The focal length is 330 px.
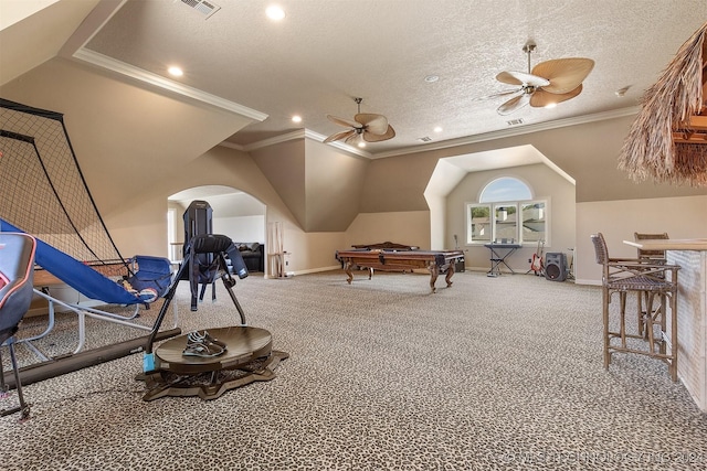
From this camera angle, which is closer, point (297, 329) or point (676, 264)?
point (676, 264)

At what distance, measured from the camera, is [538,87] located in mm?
3631

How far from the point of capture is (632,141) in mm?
2803

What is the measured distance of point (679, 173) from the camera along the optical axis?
3.11 metres

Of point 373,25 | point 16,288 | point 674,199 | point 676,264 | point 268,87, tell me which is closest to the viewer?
point 16,288

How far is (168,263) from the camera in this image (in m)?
4.99

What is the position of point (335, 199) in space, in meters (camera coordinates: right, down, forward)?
(-0.53, -1.05, 9.43)

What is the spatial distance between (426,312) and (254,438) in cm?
330

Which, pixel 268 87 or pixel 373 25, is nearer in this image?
pixel 373 25

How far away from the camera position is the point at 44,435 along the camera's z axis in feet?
6.28

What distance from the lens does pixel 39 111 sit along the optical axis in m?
2.87

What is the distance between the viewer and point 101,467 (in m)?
1.64

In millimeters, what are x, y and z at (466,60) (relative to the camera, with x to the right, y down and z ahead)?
(1457, -2259, 4203)

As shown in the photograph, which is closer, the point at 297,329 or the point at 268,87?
the point at 297,329

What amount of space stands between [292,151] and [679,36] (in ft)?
21.0

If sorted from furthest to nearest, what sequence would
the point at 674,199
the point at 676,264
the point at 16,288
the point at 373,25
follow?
1. the point at 674,199
2. the point at 373,25
3. the point at 676,264
4. the point at 16,288

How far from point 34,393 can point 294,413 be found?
6.62 ft

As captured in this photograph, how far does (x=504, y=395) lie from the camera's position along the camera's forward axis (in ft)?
7.57

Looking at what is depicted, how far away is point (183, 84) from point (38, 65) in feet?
5.29

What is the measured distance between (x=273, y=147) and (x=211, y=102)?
258 cm

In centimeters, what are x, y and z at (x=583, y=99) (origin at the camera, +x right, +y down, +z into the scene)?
(389, -229, 552)

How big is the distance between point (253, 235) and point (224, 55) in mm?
7651

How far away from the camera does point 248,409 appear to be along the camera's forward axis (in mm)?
2168
